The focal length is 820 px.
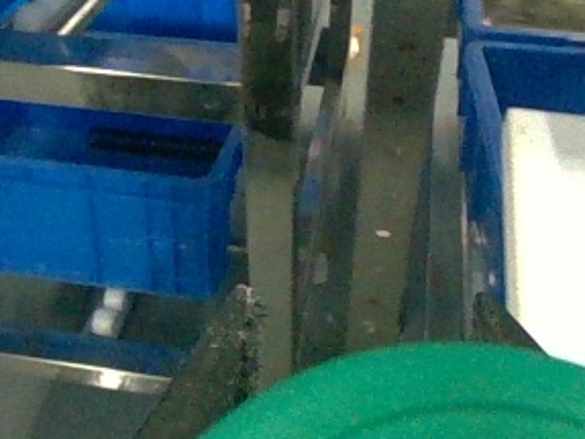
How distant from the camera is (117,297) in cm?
94.5

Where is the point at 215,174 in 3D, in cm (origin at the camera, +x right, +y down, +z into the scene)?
(-8.1, -4.8, 85.3)

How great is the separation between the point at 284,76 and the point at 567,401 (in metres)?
0.489

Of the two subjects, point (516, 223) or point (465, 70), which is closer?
point (516, 223)

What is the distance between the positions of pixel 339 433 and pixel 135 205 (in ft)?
2.644

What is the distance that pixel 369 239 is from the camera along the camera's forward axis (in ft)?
2.316

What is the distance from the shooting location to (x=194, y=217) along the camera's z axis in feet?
2.834

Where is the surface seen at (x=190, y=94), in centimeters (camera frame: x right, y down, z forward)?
(-7.2, -8.8, 57.2)

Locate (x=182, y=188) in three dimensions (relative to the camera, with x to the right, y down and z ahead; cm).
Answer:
(-11.4, -3.2, 84.3)

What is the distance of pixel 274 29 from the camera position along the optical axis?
1.735 ft

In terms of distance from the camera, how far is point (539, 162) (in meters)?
0.423

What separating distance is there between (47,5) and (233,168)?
0.948 ft

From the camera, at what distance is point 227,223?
0.916 meters

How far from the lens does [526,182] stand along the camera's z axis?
0.414 metres

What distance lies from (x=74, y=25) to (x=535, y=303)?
18.05 inches

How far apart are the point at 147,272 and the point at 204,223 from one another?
10.8 centimetres

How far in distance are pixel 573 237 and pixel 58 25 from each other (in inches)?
17.12

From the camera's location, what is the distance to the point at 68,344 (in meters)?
0.901

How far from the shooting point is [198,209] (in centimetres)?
85.5
